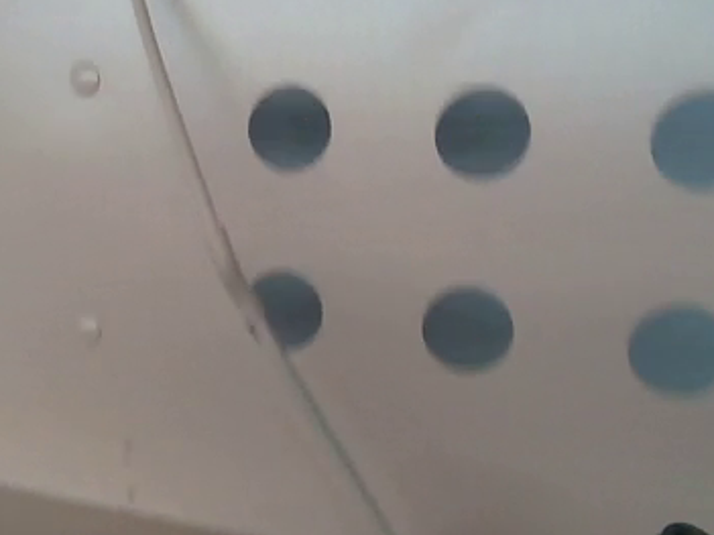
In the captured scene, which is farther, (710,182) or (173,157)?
(173,157)

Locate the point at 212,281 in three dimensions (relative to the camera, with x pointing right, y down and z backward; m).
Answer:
(-0.036, 0.004, -0.193)

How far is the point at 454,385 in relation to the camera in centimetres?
18.5

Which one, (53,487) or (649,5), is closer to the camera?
(649,5)

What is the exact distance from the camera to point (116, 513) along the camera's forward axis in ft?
0.678

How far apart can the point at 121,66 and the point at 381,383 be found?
0.099 metres

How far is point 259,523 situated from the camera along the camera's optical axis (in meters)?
0.200

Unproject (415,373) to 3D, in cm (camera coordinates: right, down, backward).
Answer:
(1.3, 2.4, -18.6)

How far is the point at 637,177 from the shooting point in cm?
17.0

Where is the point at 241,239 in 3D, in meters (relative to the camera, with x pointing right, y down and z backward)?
(-0.028, -0.007, -0.190)

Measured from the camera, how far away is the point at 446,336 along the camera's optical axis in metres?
0.184

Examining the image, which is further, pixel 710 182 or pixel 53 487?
pixel 53 487

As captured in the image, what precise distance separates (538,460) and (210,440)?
0.079 m

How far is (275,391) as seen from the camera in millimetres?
194

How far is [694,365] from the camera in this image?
6.85 inches

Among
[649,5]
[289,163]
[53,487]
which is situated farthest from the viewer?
[53,487]

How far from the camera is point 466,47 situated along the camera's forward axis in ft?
0.567

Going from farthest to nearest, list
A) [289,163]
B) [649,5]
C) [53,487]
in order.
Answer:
[53,487] → [289,163] → [649,5]

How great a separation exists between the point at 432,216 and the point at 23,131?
107mm

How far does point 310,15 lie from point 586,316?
0.292 ft

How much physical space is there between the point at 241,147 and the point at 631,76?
84mm

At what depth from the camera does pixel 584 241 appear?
0.573 feet

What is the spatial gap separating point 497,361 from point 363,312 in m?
0.032
